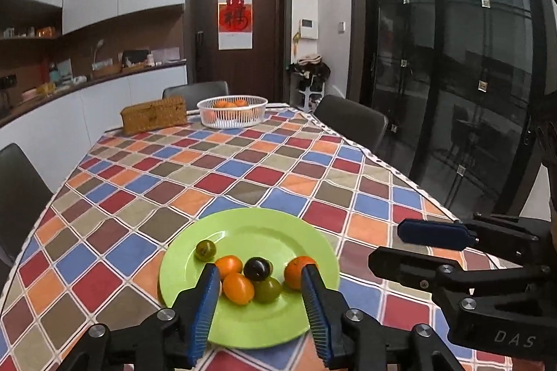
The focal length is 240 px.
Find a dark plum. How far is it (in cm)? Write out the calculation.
Position in the image: (257, 268)
Edge pixels: (245, 263), (270, 276)
Size in the image = sqrt((270 - 245)^2 + (276 - 263)^2) = 28 px
Actual size ≈ 3.0 cm
Distance from the camera = focal length * actual size / size in the image = 240 * 3.0 / 28 = 25.7 cm
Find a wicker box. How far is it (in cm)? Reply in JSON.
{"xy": [153, 114], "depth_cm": 78.6}
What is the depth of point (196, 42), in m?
1.810
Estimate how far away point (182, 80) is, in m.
1.627
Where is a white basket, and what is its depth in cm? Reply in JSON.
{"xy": [232, 111], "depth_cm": 75.0}
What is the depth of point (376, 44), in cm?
138.9
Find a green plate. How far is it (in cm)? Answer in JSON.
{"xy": [263, 228], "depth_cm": 35.3}
